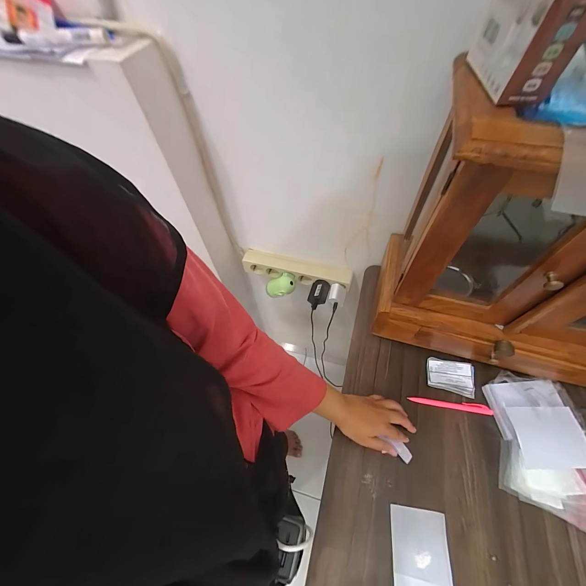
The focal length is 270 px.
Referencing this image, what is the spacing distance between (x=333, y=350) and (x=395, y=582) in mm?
803

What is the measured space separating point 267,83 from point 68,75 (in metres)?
0.273

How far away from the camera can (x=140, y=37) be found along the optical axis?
0.367 m

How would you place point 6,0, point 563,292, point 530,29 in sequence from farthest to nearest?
point 6,0 > point 563,292 > point 530,29

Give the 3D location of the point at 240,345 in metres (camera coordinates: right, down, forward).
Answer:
(-0.062, 0.062, 0.320)

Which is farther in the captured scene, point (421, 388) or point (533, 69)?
point (421, 388)

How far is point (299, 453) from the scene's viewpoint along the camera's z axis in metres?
1.084

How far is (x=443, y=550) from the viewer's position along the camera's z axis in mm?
372

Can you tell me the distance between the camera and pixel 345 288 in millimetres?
695

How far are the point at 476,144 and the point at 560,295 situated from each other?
233 mm

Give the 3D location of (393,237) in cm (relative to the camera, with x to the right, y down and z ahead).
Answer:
(19.8, -10.9, 53.7)

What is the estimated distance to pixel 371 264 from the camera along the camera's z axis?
66.2 centimetres

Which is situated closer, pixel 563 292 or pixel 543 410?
pixel 563 292

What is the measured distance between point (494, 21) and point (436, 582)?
614 millimetres

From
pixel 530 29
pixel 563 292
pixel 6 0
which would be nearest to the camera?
pixel 530 29

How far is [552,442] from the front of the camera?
1.353 ft

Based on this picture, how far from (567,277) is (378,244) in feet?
1.117

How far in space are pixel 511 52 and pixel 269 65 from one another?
0.731 ft

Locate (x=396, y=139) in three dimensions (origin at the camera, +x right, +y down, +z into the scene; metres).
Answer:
(0.162, -0.240, 0.427)

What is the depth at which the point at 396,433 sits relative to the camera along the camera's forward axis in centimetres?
42.9

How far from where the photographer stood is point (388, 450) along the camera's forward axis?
41.1 centimetres

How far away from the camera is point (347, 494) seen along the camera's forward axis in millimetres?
416

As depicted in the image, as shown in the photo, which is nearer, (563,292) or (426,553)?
(563,292)
